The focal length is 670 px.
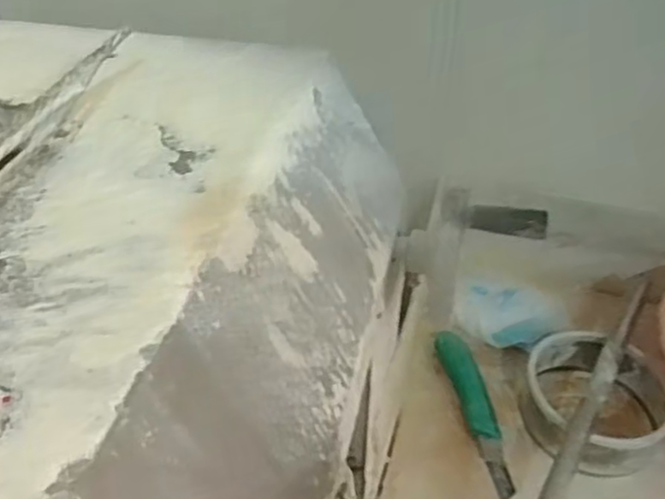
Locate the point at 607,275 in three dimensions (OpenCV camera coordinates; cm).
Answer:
(28.0, 2.5, 72.3)

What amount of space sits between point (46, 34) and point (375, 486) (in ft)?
1.561

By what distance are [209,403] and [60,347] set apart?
0.063 m

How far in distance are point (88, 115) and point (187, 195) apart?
4.09 inches

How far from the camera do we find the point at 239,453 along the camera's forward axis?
285 mm

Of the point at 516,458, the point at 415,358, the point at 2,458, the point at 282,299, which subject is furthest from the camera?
the point at 415,358

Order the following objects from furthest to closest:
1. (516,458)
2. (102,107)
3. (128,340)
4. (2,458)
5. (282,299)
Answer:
(516,458)
(102,107)
(282,299)
(128,340)
(2,458)

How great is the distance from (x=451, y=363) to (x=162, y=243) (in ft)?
1.489

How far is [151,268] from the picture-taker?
286 mm

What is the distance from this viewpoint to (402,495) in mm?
632

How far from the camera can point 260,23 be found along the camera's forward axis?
2.522 feet

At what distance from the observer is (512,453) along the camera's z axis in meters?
0.643

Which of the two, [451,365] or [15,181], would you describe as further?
[451,365]

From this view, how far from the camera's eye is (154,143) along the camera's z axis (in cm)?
35.8

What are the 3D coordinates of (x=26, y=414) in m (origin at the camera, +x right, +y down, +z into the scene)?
(-0.109, 0.059, 0.234)

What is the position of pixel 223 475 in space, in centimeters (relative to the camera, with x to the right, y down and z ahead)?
(-4.4, 9.0, 27.3)

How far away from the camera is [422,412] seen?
0.686m

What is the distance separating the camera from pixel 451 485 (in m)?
0.636

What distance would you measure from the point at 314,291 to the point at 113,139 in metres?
0.140

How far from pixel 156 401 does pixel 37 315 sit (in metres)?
0.064

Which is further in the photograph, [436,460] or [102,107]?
[436,460]

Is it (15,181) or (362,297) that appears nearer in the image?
(15,181)

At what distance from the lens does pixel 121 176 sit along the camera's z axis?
0.337m
